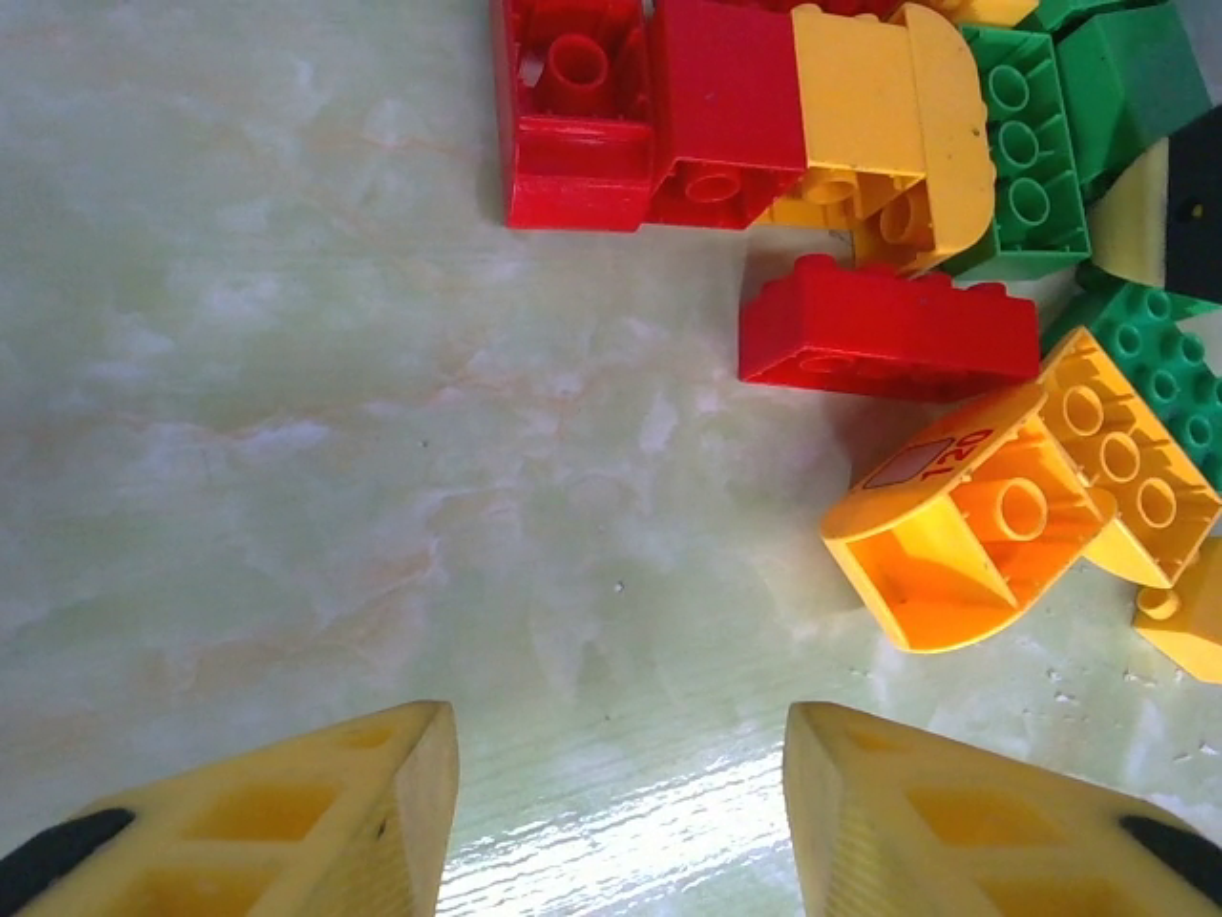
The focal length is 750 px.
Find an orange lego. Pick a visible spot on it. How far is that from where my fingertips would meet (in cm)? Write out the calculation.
Where the fingertips would meet: at (619, 692), depth ≈ 9.5 cm
Orange lego: at (978, 514), depth ≈ 15.8 cm
Forward = object depth - fingertip depth = 15.8 - 9.5 = 6.3 cm
Right of the fingertips ≈ 7.7 cm
Down from the fingertips ≈ -1.8 cm
Total distance = sqrt(forward^2 + right^2 + down^2) = sqrt(6.3^2 + 7.7^2 + (-1.8)^2) = 10.1 cm
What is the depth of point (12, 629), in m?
0.139
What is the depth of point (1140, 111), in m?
0.197
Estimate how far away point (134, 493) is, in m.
0.147
